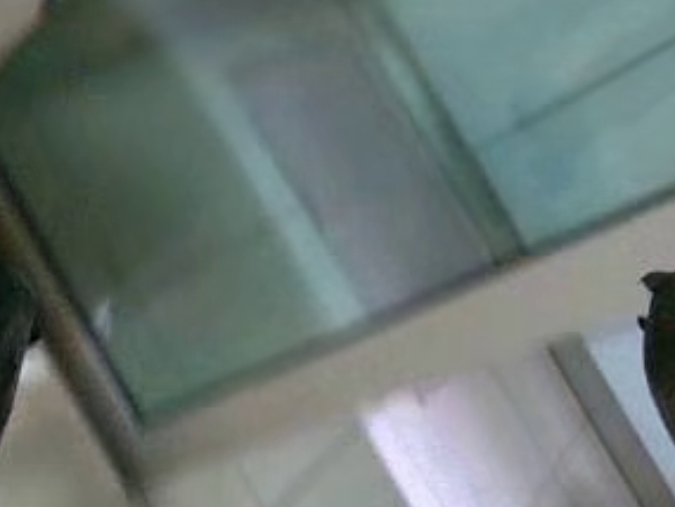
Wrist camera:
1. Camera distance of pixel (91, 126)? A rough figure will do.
Approx. 39 in
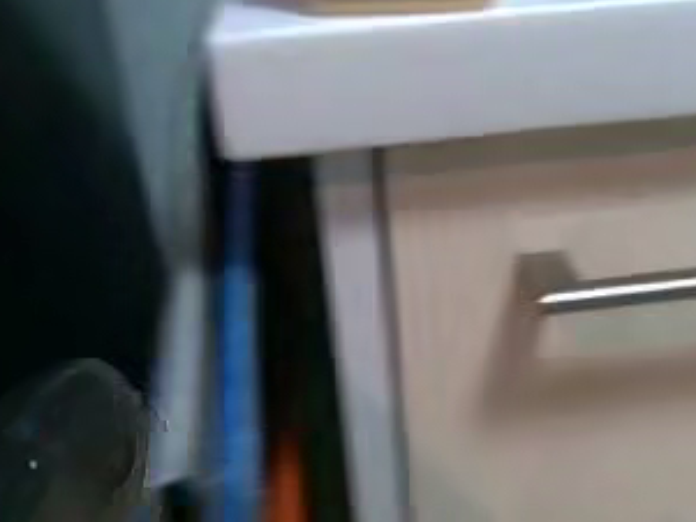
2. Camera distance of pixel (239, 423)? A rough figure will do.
Approx. 10 in
